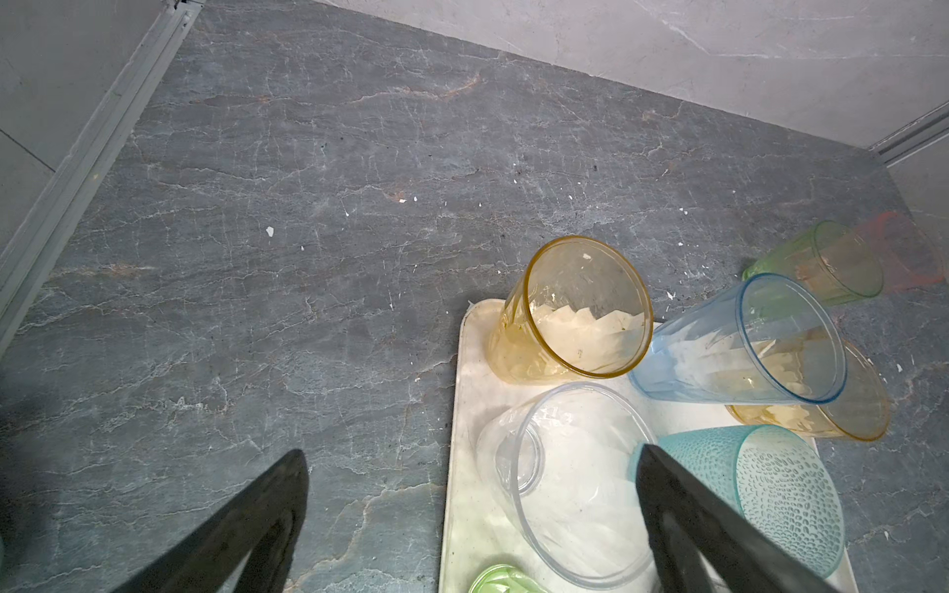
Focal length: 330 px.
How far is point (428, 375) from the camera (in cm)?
30.2
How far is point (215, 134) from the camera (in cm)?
34.5
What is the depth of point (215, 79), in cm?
36.9
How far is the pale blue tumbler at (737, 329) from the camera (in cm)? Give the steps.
Physical size ~ 8.0 cm
Edges: (737, 285), (737, 403)
Apparent size = 403 - 285 = 118 px
Depth = focal length * physical size / apparent size = 330 * 8.0 / 118 = 22.4 cm
